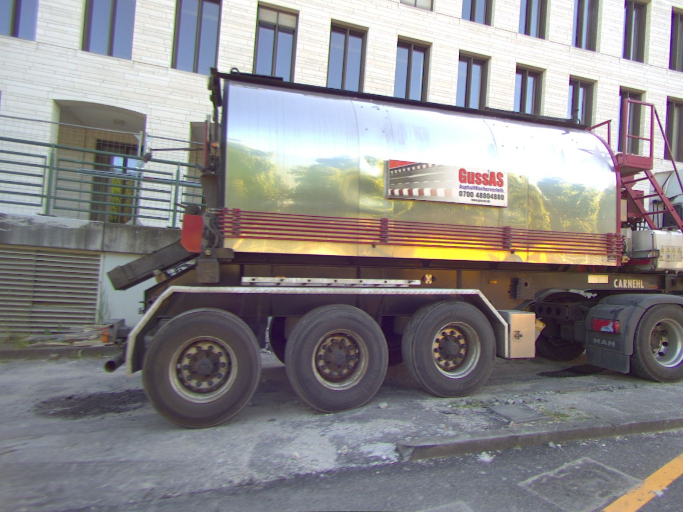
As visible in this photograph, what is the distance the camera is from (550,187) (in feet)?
17.0

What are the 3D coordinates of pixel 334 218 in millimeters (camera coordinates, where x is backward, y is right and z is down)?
(-4427, -71, -378)

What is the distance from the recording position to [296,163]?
4310mm

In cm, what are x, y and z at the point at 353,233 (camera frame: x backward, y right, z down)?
(-448, 13, -23)

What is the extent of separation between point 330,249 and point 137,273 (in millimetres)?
2107

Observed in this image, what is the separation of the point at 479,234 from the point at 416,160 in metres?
1.10

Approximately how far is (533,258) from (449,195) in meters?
1.35

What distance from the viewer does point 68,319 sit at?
290 inches

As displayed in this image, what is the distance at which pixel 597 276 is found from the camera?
18.7 feet

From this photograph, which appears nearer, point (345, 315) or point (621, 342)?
point (345, 315)

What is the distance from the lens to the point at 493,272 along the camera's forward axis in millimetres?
5325

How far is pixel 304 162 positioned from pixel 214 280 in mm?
1468

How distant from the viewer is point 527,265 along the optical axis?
577cm

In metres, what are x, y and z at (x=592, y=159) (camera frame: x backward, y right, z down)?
(-5.49, 3.33, -1.23)

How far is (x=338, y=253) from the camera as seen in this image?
178 inches

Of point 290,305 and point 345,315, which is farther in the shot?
point 290,305

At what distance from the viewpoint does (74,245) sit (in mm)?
7241

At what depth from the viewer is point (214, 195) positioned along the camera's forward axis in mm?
4277

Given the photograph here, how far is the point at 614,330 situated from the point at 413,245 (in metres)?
2.93

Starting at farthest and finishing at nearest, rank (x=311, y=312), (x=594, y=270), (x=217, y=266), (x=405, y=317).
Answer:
(x=594, y=270)
(x=405, y=317)
(x=217, y=266)
(x=311, y=312)

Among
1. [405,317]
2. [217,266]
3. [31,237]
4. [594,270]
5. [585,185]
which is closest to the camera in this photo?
[217,266]

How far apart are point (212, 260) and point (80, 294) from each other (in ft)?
16.3

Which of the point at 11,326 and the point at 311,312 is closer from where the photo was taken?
the point at 311,312
